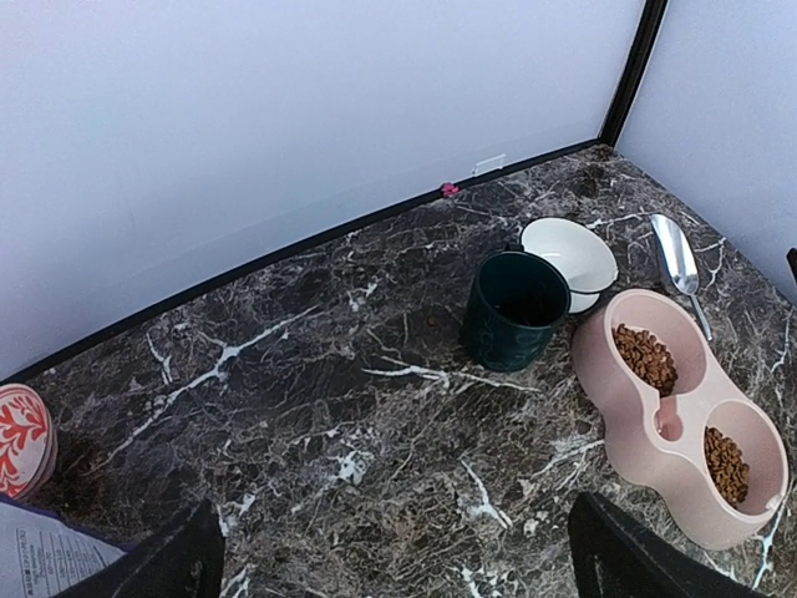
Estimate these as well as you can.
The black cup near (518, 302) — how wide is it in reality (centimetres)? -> Approx. 8.0 cm.
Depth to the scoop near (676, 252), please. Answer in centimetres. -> Approx. 46.1 cm.
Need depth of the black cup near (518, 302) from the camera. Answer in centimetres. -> Approx. 40.9 cm.
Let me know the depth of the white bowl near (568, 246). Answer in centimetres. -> Approx. 44.8 cm.
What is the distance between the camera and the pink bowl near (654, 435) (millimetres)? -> Approx. 307 mm.
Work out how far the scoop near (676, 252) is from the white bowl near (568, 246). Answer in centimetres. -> Approx. 16.9 cm.
